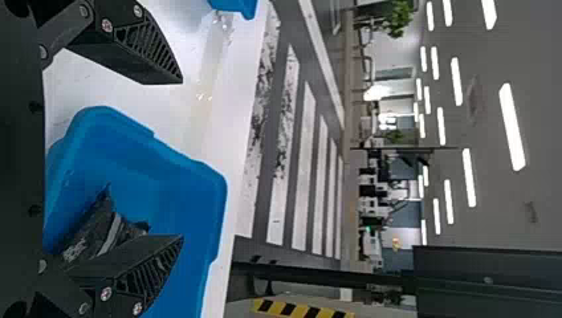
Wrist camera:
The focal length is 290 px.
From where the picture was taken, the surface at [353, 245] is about 733.0 centimeters away.
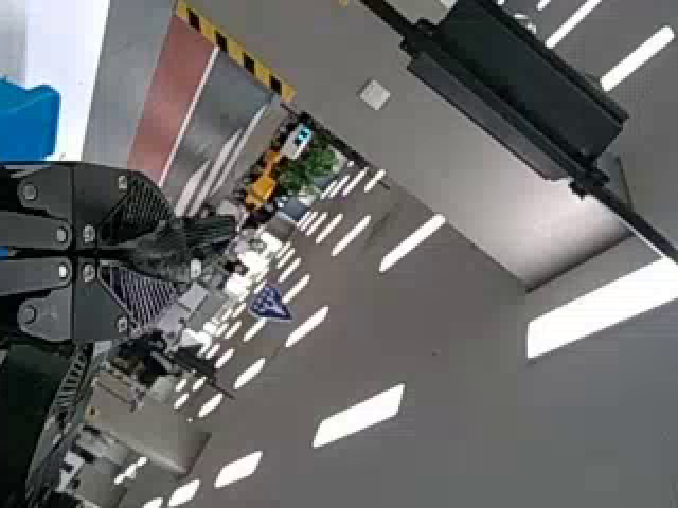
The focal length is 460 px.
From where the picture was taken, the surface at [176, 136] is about 409.7 centimeters away.
